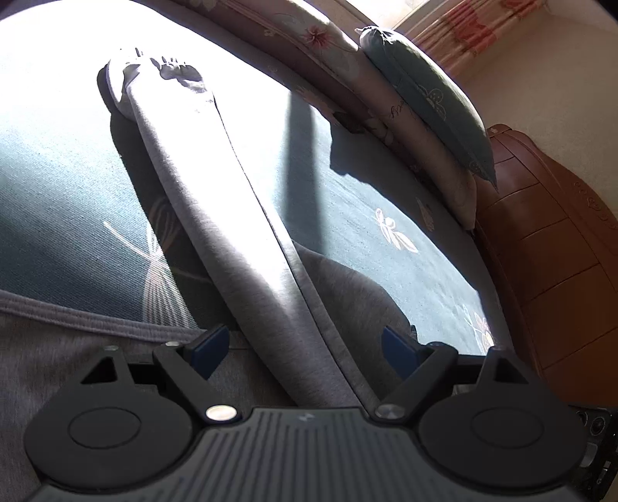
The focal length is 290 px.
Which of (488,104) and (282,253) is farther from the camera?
(488,104)

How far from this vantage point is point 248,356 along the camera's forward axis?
0.600ft

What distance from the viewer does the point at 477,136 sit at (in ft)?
2.640

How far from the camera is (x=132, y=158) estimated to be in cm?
20.1

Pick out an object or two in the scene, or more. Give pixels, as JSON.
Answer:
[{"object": "grey trousers", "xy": [247, 247]}]

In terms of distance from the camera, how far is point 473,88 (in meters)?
1.760

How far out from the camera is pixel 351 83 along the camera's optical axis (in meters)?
0.725

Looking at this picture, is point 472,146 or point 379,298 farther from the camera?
point 472,146

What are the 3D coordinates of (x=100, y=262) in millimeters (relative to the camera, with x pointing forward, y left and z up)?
(148, 129, -1)

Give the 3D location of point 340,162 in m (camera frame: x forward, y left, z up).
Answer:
(0.505, -0.063, 0.177)

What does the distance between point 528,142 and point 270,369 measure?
5.655 ft

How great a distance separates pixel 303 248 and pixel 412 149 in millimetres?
764

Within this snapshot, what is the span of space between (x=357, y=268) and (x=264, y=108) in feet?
0.969

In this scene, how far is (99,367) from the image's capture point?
74mm

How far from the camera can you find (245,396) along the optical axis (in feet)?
0.541

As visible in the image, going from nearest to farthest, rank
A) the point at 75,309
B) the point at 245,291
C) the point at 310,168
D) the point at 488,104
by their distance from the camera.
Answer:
the point at 75,309
the point at 245,291
the point at 310,168
the point at 488,104

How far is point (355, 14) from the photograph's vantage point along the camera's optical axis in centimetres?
160.4

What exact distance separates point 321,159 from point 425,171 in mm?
633
